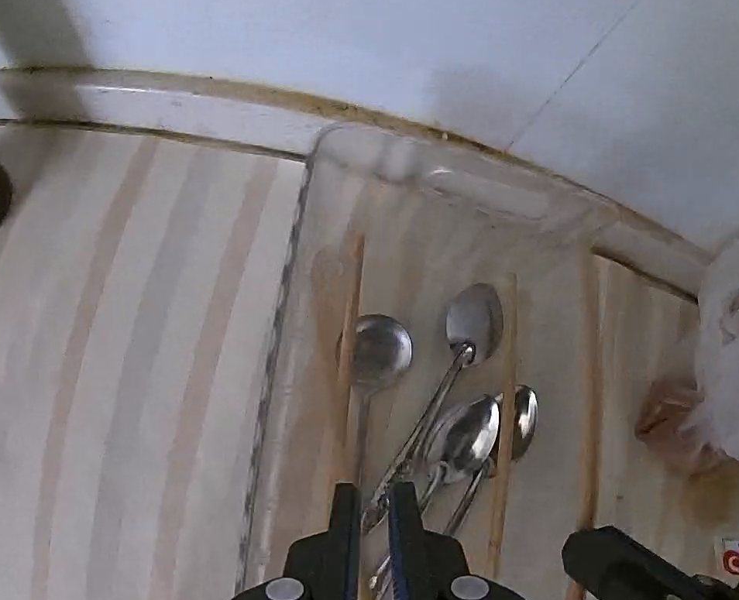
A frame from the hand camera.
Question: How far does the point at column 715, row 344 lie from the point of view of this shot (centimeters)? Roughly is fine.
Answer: 22 cm

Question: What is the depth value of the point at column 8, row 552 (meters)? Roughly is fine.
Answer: 0.19 m

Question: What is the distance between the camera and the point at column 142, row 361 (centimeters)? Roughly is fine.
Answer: 24 cm

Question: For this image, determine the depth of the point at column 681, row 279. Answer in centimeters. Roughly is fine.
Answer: 30 cm

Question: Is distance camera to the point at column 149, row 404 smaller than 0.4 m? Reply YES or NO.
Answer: YES

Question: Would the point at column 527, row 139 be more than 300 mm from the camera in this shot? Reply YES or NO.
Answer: NO

